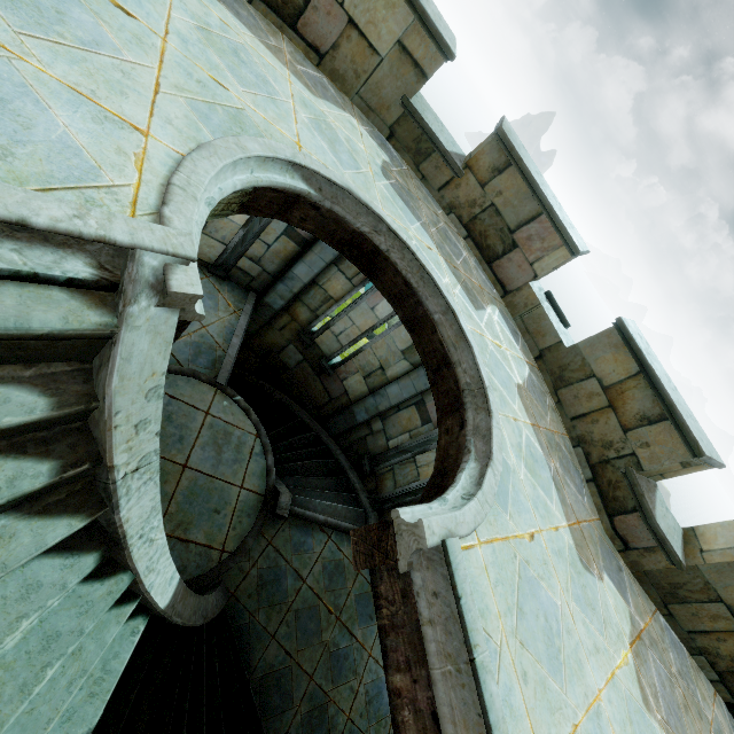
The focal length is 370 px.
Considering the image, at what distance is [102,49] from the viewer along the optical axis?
223 centimetres

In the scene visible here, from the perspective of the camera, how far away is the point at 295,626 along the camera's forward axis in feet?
19.5

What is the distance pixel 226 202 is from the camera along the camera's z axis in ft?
9.95

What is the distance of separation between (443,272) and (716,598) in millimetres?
5456

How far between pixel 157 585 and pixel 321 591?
4.54 m

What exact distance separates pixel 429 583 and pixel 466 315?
136 inches

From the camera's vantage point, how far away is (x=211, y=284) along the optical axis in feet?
25.9

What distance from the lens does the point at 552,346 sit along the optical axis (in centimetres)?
634

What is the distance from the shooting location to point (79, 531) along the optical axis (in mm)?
2150

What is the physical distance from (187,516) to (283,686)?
2.88 m

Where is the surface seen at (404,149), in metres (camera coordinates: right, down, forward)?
(0.62, -3.64, 6.15)

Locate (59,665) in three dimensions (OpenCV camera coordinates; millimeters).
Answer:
(-1727, 1676, 2059)

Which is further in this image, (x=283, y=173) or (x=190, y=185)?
(x=283, y=173)

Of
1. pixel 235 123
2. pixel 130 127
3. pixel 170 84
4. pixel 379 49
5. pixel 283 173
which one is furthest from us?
pixel 379 49

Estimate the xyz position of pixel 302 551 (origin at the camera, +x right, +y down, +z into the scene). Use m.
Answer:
(-1.17, 3.32, 6.61)

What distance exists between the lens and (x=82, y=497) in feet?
6.65

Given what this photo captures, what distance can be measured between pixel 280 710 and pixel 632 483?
19.3 ft

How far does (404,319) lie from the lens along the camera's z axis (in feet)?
15.7

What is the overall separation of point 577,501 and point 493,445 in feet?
7.04

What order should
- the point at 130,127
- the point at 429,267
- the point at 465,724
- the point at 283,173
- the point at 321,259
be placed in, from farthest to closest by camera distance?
the point at 321,259, the point at 429,267, the point at 283,173, the point at 130,127, the point at 465,724

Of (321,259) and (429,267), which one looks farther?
(321,259)

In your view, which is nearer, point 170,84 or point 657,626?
point 170,84

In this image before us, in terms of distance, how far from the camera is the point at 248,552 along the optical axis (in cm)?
593
